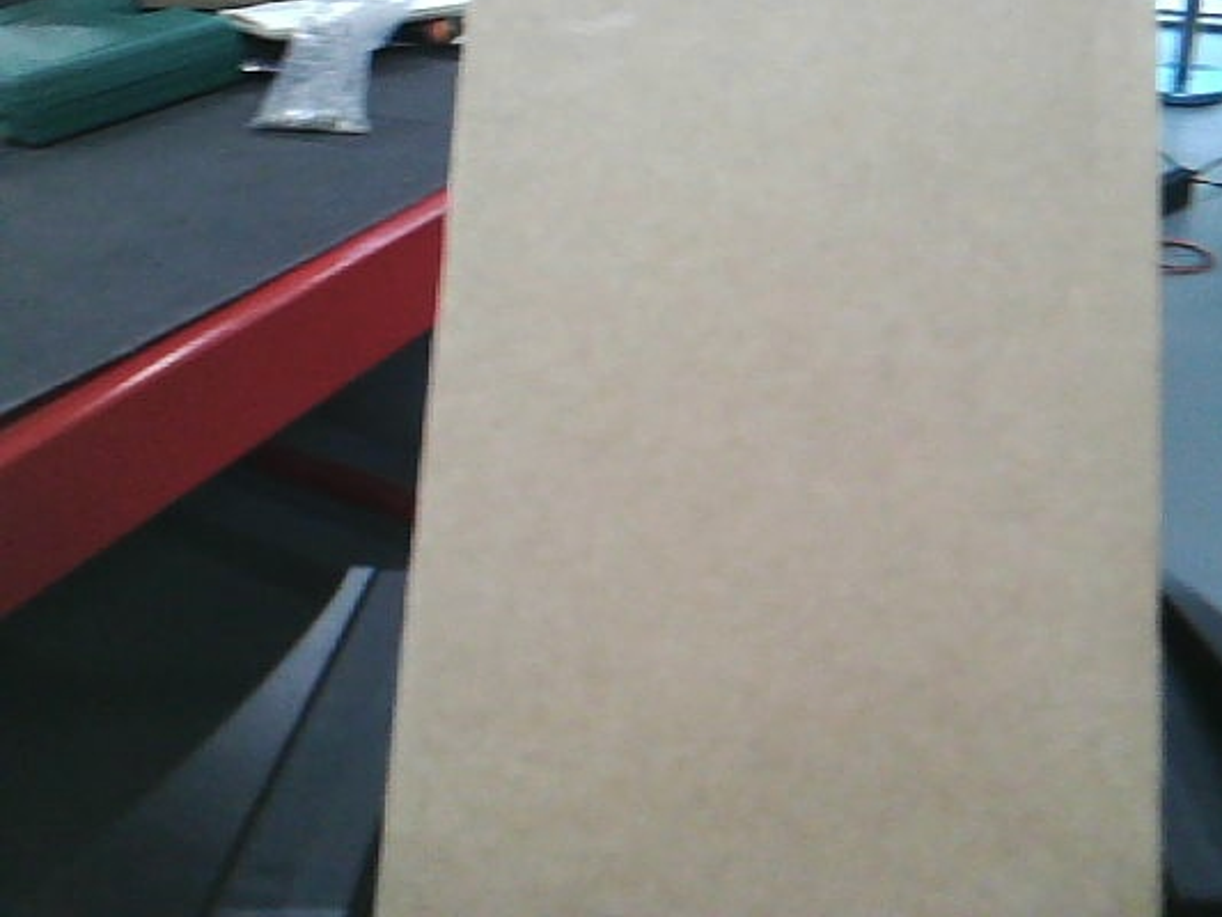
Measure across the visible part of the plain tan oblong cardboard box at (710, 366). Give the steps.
Physical span ~ 5.0 cm
Opposite edges: (432, 366), (1158, 366)
Span in the image = 1158 - 432 = 726 px
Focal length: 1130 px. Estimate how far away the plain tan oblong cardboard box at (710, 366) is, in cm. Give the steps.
Depth = focal length * physical span / span in the image = 1130 * 5.0 / 726 = 7.8 cm
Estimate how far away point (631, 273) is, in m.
0.081
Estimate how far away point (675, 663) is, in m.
0.077
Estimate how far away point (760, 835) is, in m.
0.075
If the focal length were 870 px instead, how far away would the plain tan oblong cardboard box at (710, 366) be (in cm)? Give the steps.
Depth = focal length * physical span / span in the image = 870 * 5.0 / 726 = 6.0 cm
